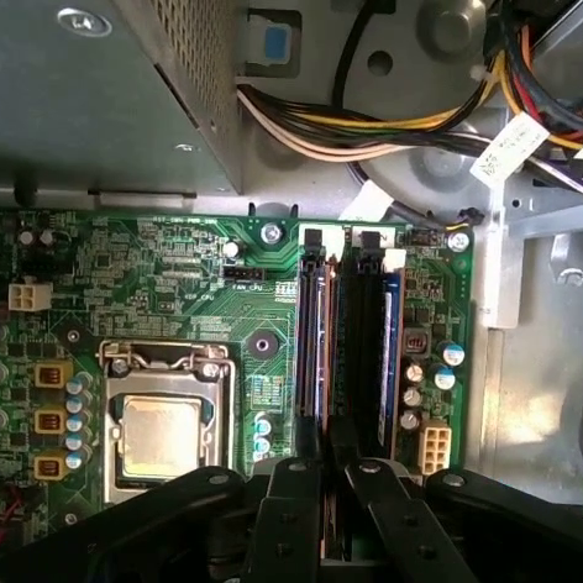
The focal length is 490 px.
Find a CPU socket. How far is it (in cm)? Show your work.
Location: (168, 389)
Endpoints: (104, 422), (233, 419)
Size in pixels = √((233 - 104)² + (422 - 419)²) = 129 px
Physical size ≈ 5.0 cm
Distance = focal length × physical size / size in pixels = 490 × 5.0 / 129 = 19.0 cm
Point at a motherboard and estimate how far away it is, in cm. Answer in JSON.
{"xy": [85, 357], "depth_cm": 19.2}
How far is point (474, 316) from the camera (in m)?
0.20
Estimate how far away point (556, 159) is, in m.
0.18
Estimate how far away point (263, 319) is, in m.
0.19
